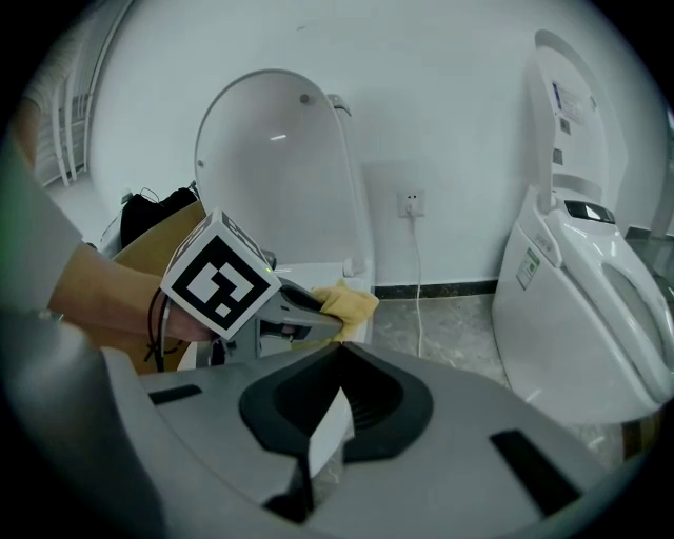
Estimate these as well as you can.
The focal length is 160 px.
Relative to the camera, the cloth at pixel [350, 300] sits at a depth of 20.6 cm.
Of the wall socket at pixel [413, 201] and pixel [423, 140], the camera is closer to pixel [423, 140].
The distance from pixel [431, 174] to the wall socket at pixel [413, 201] is 9.7 cm.
From where the picture was taken, pixel [431, 174] is about 38.7 cm away.
The 3D distance between the cloth at pixel [350, 300] and pixel [458, 151] comes to 49.6 cm.
Checking pixel [297, 264] against pixel [294, 300], the farther from the camera turns out to be pixel [297, 264].
In the depth comparison of pixel [404, 287] and pixel [415, 170], the closer one is pixel [415, 170].
